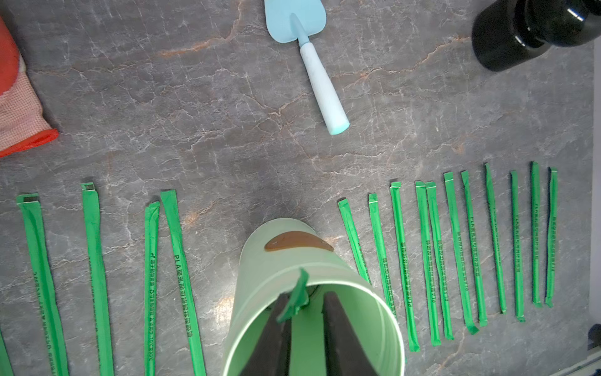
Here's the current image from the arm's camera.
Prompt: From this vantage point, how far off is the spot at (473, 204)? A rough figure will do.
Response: 0.33 m

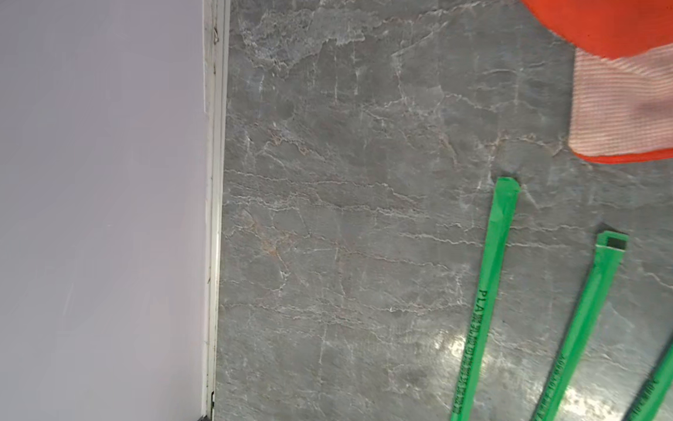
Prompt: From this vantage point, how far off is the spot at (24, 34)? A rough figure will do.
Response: 0.26 m

